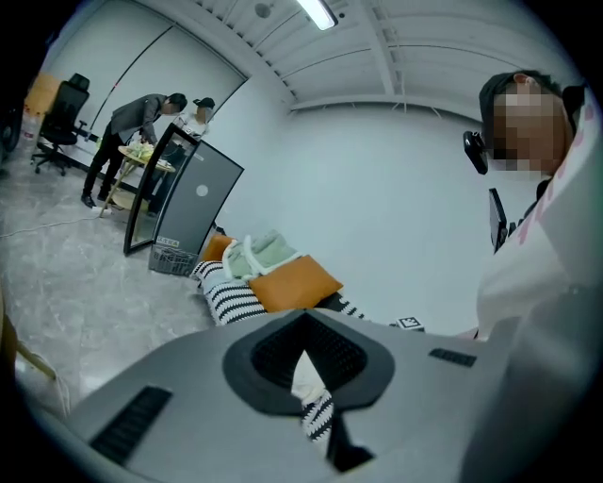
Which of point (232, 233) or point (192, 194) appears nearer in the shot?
point (192, 194)

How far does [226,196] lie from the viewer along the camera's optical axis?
2.819 ft

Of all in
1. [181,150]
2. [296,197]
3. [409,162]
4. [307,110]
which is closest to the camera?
[181,150]

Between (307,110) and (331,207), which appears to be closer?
(331,207)

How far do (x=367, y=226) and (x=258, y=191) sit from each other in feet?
4.607

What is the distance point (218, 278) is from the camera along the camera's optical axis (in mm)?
694

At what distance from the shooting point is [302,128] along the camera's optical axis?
1618mm

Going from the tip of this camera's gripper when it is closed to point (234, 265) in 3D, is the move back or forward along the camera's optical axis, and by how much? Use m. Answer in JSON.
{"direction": "forward", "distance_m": 0.677}

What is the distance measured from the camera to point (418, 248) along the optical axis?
0.715 metres

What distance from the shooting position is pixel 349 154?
114.0cm

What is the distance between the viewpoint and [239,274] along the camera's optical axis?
759 mm

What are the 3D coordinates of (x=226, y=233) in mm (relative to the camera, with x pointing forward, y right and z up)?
(1897, -1050, 113)

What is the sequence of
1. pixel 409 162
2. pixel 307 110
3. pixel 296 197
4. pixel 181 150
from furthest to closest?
pixel 307 110 > pixel 296 197 > pixel 409 162 > pixel 181 150

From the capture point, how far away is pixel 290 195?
1395 mm

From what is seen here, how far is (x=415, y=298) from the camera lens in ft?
2.138

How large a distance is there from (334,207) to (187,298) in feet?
4.033

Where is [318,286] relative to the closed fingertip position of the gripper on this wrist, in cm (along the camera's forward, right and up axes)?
(67.1, 9.8, -20.2)

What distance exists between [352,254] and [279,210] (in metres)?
0.858

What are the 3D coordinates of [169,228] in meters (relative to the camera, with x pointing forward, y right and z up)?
(0.667, -0.780, 0.075)

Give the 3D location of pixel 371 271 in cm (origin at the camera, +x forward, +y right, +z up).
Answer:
(83.6, 45.3, -18.9)

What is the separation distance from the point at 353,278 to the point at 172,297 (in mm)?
1142

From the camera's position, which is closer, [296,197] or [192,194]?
[192,194]

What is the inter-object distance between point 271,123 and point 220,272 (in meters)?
2.216

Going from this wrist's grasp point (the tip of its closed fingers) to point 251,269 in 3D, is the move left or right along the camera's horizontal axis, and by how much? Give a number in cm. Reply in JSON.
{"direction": "left", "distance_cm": 29.9}

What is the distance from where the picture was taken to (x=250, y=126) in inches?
63.59

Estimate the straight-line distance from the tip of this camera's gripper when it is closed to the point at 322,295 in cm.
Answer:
70.9

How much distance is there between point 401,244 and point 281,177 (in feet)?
4.546
